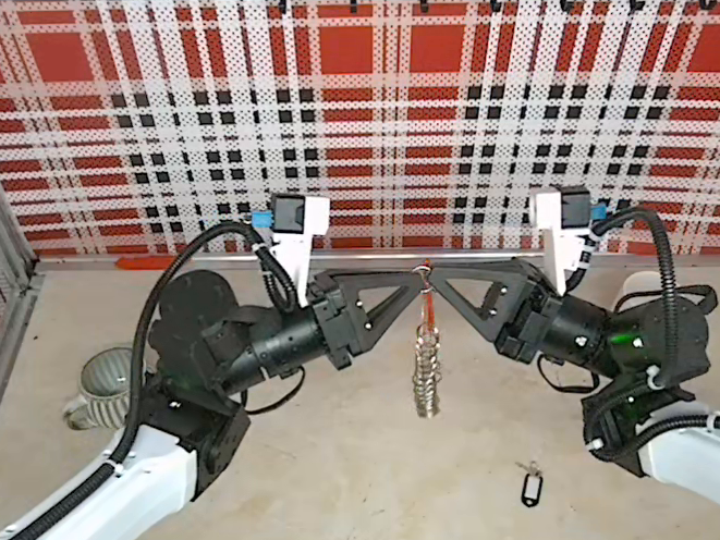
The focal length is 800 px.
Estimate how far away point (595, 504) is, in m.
0.983
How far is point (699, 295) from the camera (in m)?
0.645
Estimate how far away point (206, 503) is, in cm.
98.6
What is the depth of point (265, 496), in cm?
98.6
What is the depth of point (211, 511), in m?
0.979
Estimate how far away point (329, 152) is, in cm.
116.5
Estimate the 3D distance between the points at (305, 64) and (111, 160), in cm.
32.8
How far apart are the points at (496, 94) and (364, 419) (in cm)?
47.6
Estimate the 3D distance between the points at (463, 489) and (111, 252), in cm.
68.9
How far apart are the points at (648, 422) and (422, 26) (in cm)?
59.4
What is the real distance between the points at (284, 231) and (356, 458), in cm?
43.8
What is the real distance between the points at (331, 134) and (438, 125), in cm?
15.2
